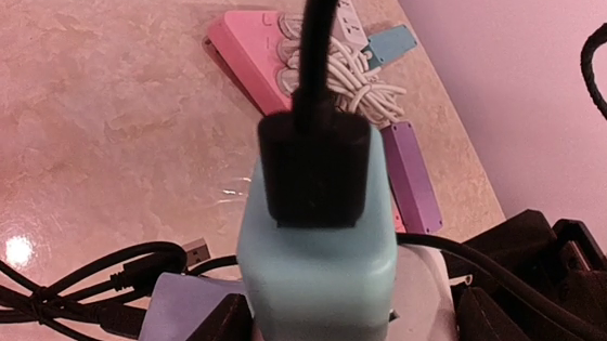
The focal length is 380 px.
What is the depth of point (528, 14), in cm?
71.7
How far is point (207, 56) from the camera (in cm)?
39.8
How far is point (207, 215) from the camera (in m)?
0.32
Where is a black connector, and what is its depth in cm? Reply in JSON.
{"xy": [317, 168], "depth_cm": 5.1}
